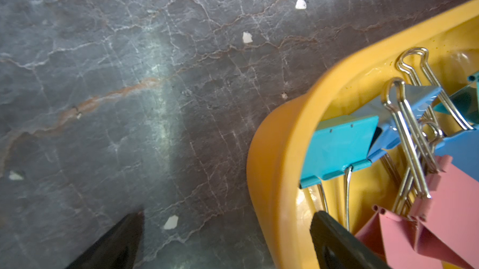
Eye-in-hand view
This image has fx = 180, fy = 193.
Query: If I put my fingers on the right side of the pink binder clip located at (438, 212), from the camera's view, are they between the pink binder clip located at (438, 212) and the teal clip located at (340, 141)?
Result: No
Query: Going to the teal clip located at (340, 141) after the pink binder clip located at (438, 212), would the gripper head right or left?
Result: Left
